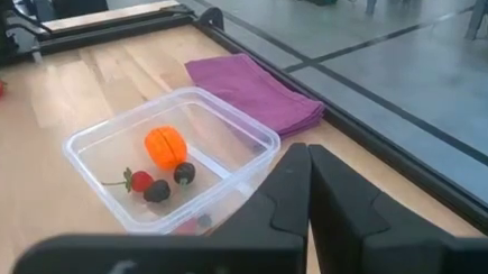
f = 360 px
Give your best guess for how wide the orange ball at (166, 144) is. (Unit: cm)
About 3.9 centimeters across.
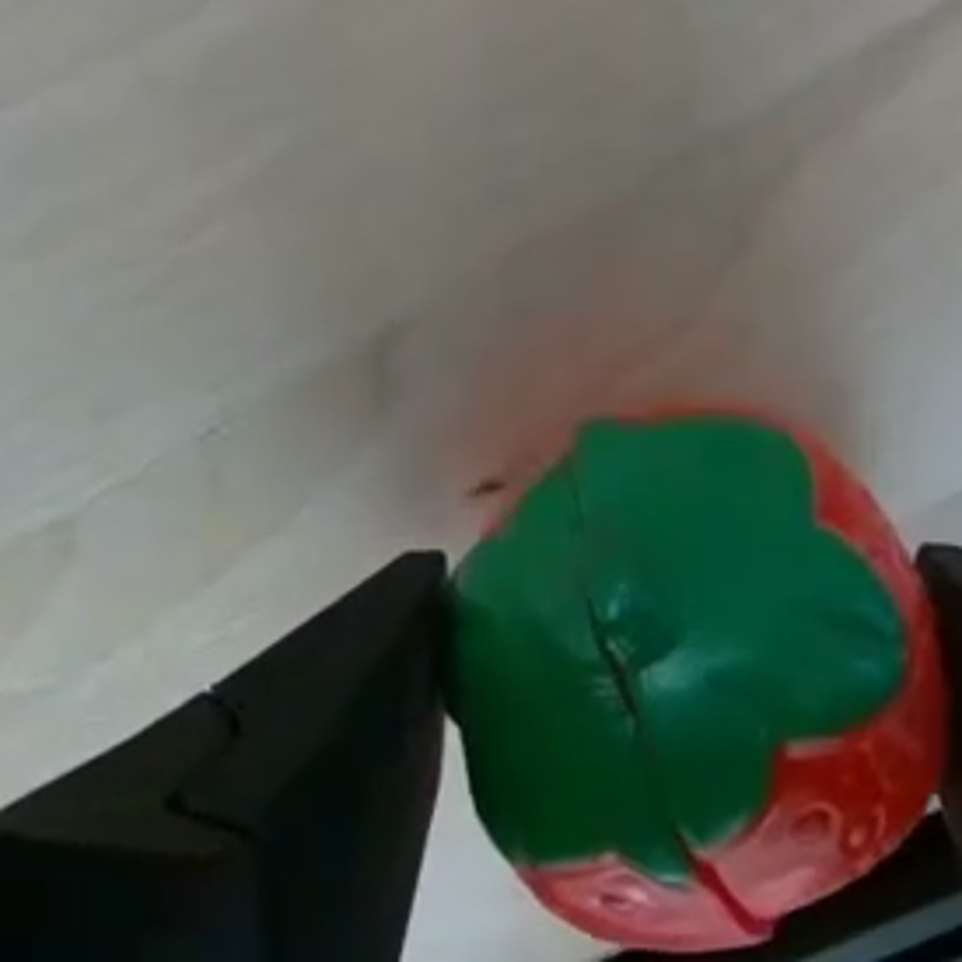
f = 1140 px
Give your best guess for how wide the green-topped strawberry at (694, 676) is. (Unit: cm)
About 3.9 centimeters across.
